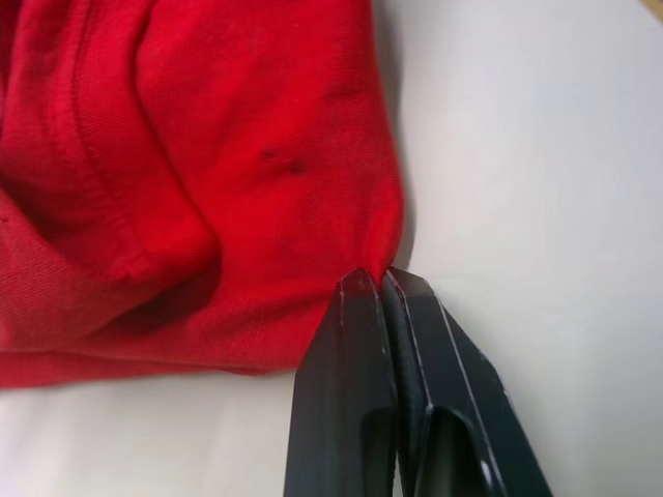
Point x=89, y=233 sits 10.3 centimeters from the camera.
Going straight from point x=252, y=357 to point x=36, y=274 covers 5.2 centimeters.
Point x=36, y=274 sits 9.0 centimeters from the camera.
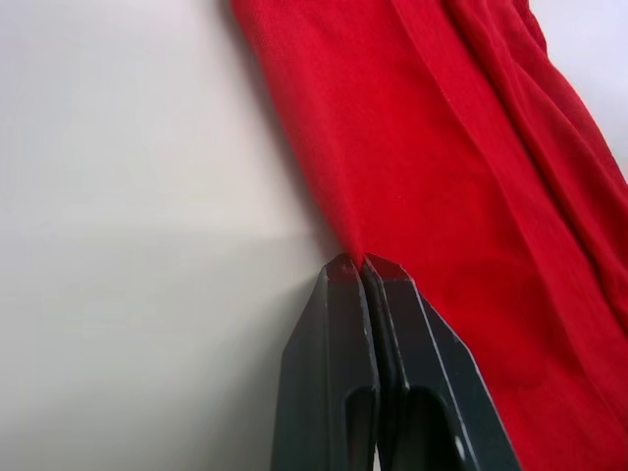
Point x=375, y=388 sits 5.5 centimeters from the camera.
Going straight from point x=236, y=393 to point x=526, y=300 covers 9.1 centimeters.
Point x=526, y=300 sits 11.8 centimeters from the camera.
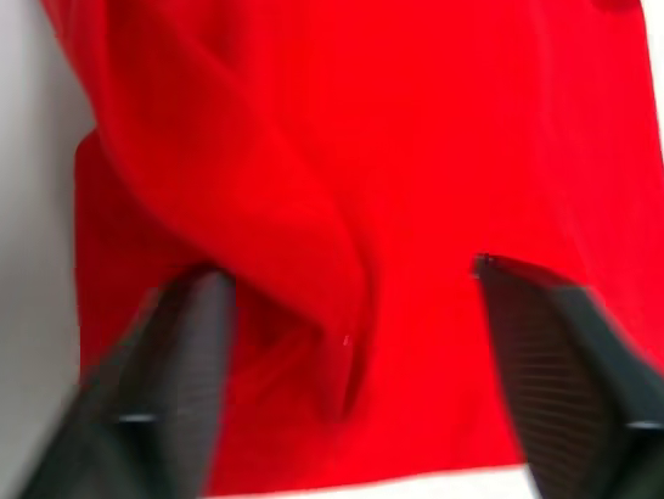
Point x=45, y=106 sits 10.5 centimeters from the camera.
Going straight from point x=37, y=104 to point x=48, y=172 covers 1.6 centimeters.
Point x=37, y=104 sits 10.5 centimeters from the camera.
